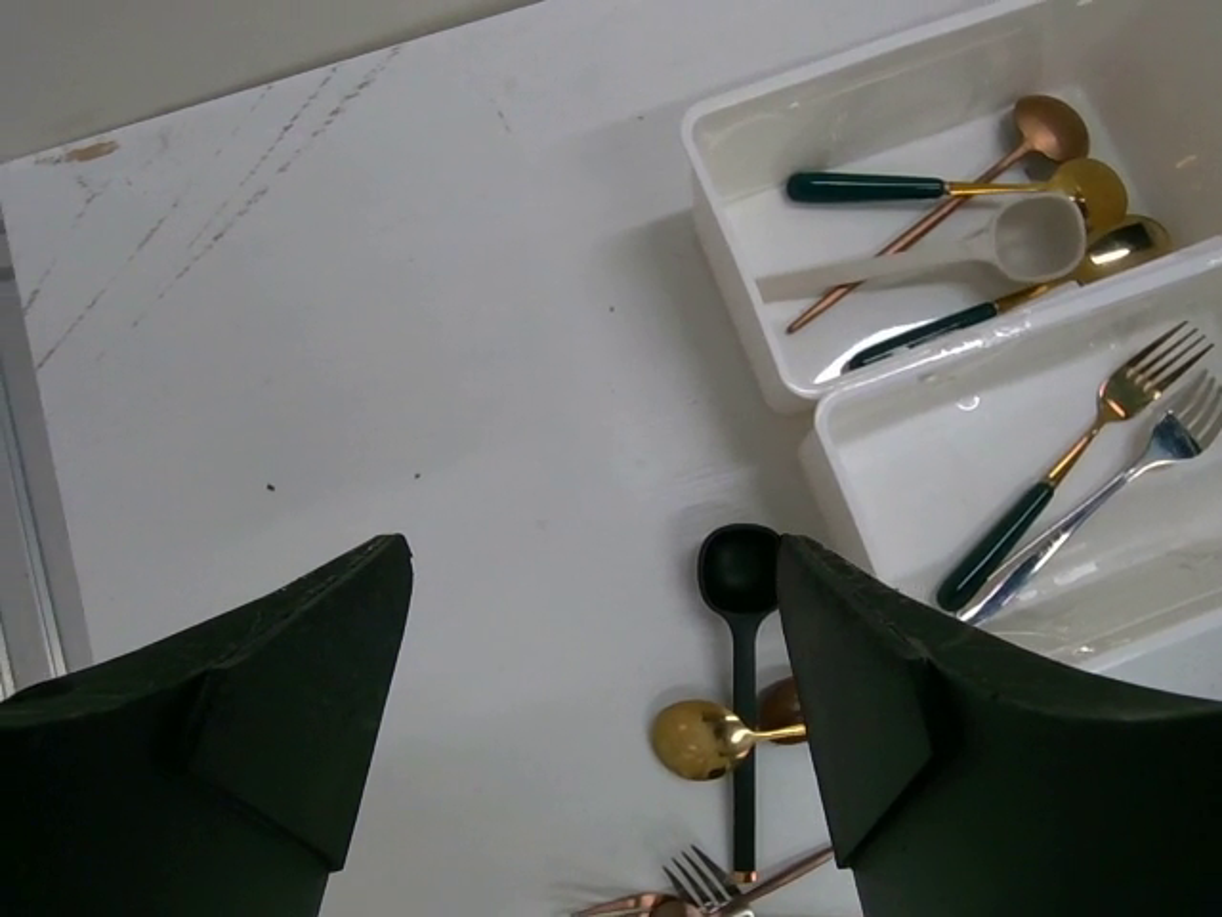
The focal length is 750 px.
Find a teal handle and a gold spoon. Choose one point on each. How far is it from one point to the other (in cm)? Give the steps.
Teal handle: pixel (808, 186), depth ≈ 40.4 cm
Gold spoon: pixel (701, 740), depth ≈ 37.0 cm
Gap across the image ≈ 29.4 cm
Depth gap = 40.4 - 37.0 = 3.4 cm
Distance = √(gap across the image² + depth gap²) = √(29.4² + 3.4²) = 29.6 cm
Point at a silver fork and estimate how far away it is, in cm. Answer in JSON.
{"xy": [1190, 425], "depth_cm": 38.5}
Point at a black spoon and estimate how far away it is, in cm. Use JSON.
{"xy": [736, 568], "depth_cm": 37.4}
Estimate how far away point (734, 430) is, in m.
0.401
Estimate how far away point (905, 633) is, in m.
0.091
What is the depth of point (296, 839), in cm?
9.8
